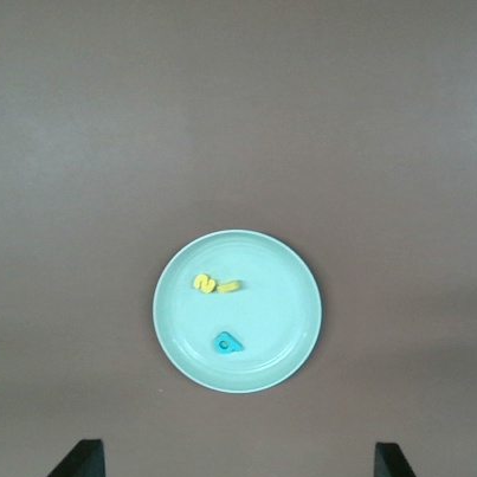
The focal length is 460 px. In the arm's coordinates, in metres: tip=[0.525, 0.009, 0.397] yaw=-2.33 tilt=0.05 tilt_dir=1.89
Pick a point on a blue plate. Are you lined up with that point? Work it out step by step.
Blue plate: pixel (272, 316)
Going straight down, the gripper lands at: (270, 282)
Offset right in the image ≈ 0.002 m
Offset up in the image ≈ -0.043 m
Image right, in the arm's axes = (cos(yaw), sin(yaw)) = (cos(-2.33), sin(-2.33)) = (-0.688, -0.725)
Image up, in the arm's axes = (-sin(yaw), cos(yaw)) = (0.725, -0.688)
Move = offset right × image right + offset up × image up = 0.002 × (-0.688, -0.725) + (-0.043) × (0.725, -0.688) = (-0.033, 0.028) m
New position = tip + move = (0.525, 0.009) + (-0.033, 0.028) = (0.492, 0.037) m
Length of the move = √((-0.033)² + 0.028²) = 0.043 m
Lined up (within 0.02 m)? 0.043 ≥ 0.02, so no
